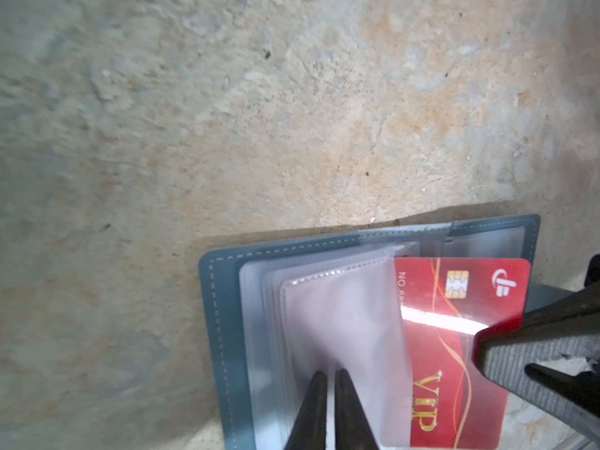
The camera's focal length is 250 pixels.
The depth at the red credit card is 0.102 meters.
On the wrist cam picture, the red credit card is away from where the fingers aim, vertically, by 0.023 meters up.
In the photo, the red credit card is found to the right of the gripper.
